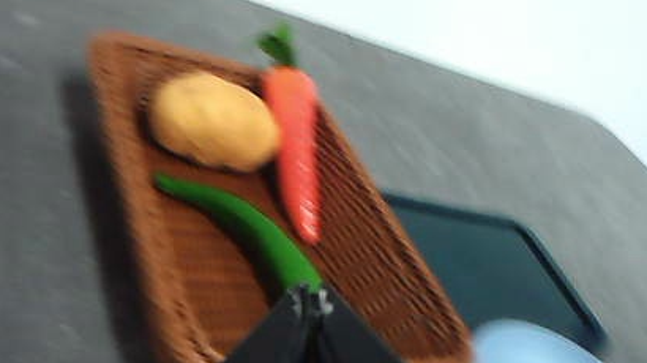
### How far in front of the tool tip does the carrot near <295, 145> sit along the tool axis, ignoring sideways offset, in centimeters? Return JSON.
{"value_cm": 37.2}

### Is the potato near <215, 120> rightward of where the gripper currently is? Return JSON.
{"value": false}

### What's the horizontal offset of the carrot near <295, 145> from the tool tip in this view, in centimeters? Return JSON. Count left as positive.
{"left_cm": 1.1}

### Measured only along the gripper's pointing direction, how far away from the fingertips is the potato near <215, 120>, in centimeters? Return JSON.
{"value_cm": 34.2}

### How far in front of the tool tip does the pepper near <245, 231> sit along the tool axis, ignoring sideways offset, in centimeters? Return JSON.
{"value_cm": 29.0}

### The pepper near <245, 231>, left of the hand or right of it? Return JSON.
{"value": "left"}

